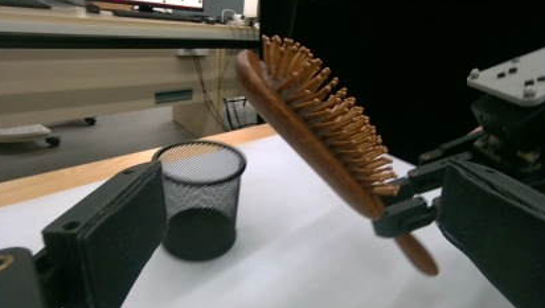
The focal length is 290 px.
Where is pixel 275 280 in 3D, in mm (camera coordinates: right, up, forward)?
(3, -125, 281)

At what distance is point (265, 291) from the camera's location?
0.884 ft

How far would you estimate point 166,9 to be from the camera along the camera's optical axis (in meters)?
1.62

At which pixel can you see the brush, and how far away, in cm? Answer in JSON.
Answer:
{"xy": [322, 135], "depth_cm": 16.4}

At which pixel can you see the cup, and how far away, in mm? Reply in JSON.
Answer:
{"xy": [201, 198], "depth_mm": 258}

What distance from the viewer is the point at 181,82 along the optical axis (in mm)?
1527

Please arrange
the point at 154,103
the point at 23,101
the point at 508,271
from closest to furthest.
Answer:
the point at 508,271 → the point at 23,101 → the point at 154,103

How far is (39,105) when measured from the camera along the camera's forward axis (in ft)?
3.80

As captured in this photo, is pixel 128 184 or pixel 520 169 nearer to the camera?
pixel 128 184

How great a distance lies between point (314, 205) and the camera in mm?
400

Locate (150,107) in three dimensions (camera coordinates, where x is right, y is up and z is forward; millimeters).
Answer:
(-631, 239, 1476)

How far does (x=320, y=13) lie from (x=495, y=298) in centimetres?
149.3

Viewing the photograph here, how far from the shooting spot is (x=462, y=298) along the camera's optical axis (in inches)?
11.28

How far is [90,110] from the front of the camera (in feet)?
4.25

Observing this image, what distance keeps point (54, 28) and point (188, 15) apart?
78.4 cm

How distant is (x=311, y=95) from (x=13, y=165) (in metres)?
1.82

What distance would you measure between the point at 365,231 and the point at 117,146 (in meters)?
1.72

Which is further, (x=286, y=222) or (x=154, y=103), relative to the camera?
(x=154, y=103)

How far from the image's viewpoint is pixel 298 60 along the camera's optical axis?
0.16 meters
